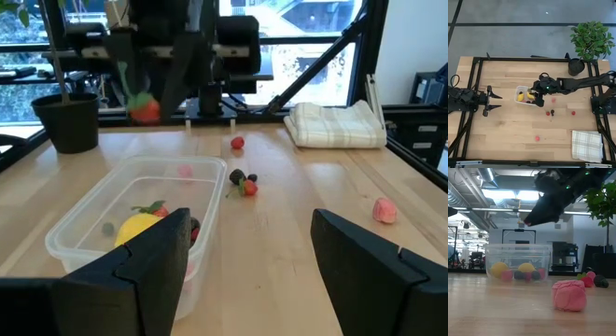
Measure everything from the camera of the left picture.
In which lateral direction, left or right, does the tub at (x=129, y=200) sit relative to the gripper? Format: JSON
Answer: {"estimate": "left"}
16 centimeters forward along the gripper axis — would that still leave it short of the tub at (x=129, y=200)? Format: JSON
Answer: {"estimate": true}
